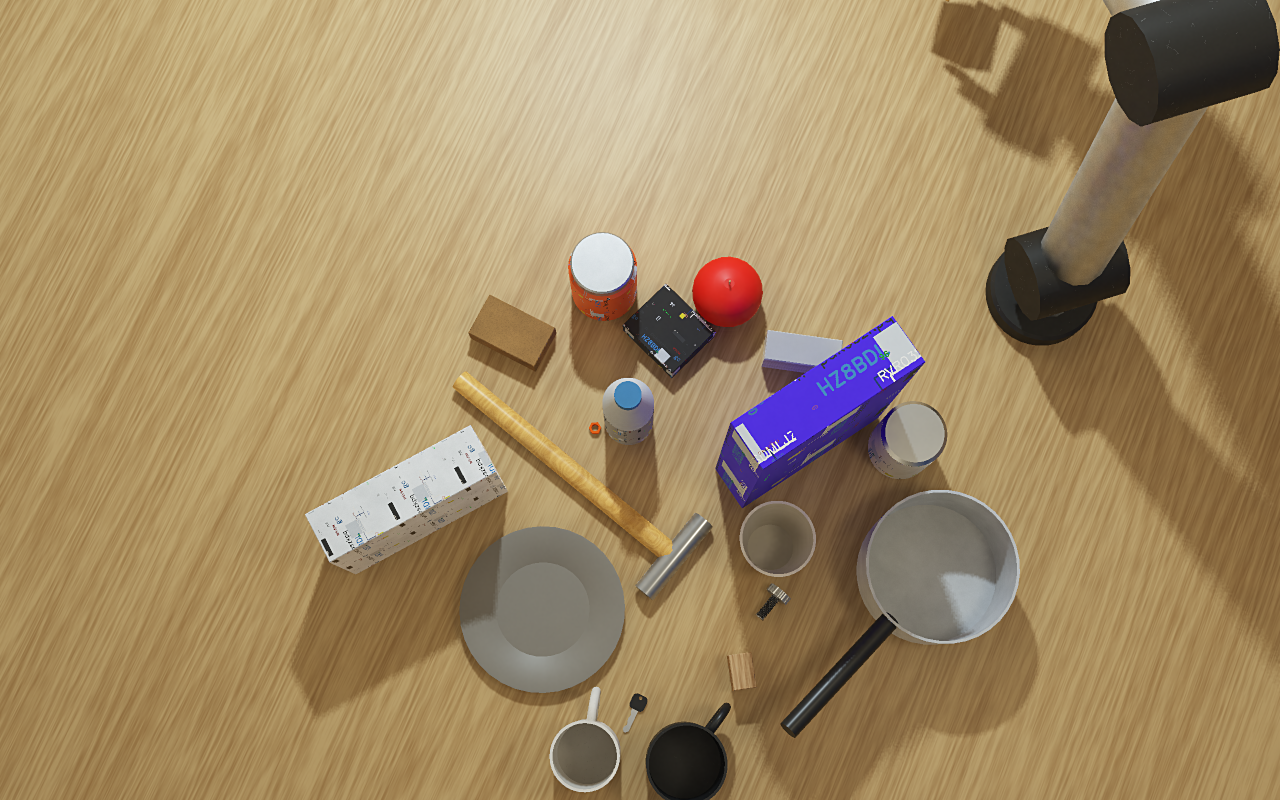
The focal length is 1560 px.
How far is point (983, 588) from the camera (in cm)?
180.4
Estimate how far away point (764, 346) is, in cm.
184.7
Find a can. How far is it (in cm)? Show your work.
Pixel: (907, 440)
Edges: (884, 417), (930, 463)
Apparent size = √((930 - 884)² + (463 - 417)²) = 65 px
Actual size ≈ 7.3 cm
Distance from the camera = focal length · actual size / apparent size = 1560 · 7.3 / 65 = 175.2 cm
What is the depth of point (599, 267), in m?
1.755
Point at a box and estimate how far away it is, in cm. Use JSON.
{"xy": [816, 411], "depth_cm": 153.2}
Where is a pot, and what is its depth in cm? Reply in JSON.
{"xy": [925, 582], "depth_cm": 180.5}
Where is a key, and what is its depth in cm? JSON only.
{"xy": [635, 709], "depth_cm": 177.9}
